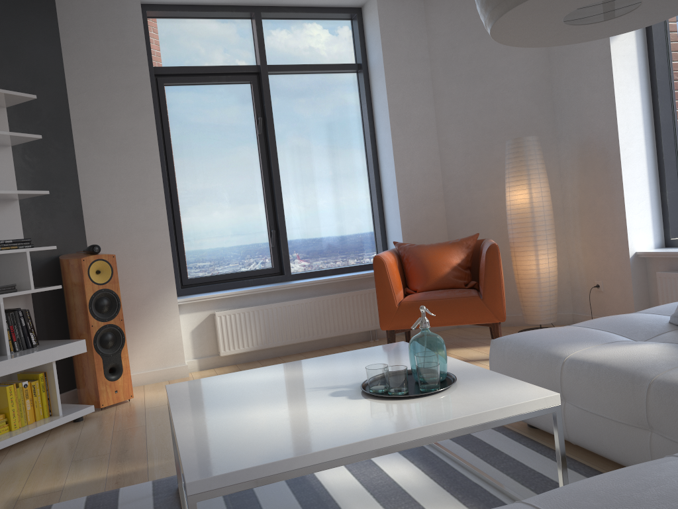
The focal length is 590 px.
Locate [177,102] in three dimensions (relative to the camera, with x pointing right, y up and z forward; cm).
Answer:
(-137, 129, 498)

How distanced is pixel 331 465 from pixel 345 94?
4445 millimetres

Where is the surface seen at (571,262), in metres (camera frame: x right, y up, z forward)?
(1.92, -0.06, 4.83)

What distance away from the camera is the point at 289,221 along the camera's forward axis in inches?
209

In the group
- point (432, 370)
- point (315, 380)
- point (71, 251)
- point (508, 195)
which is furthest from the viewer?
point (508, 195)

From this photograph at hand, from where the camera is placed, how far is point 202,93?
199 inches

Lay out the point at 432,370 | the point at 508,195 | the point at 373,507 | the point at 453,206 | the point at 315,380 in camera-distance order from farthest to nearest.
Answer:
1. the point at 453,206
2. the point at 508,195
3. the point at 315,380
4. the point at 373,507
5. the point at 432,370

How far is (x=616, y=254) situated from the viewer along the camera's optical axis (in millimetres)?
4368

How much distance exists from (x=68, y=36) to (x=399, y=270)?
2.99 m

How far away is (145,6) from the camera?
4.77m

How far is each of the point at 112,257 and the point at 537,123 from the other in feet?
11.4

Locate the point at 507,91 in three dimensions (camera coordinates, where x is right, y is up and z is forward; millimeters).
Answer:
(1424, 1379, 4963)

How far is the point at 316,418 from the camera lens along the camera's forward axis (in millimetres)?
1773

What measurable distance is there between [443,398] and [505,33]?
3.51ft

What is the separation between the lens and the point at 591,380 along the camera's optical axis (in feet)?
7.05

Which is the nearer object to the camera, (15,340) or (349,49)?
(15,340)

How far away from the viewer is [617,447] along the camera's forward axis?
206 centimetres

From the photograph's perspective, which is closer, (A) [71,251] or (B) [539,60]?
(A) [71,251]

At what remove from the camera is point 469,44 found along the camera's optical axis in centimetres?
507

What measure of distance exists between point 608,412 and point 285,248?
3.45 metres

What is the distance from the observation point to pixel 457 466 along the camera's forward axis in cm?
234

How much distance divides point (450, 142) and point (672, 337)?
124 inches

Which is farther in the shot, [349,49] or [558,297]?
[349,49]
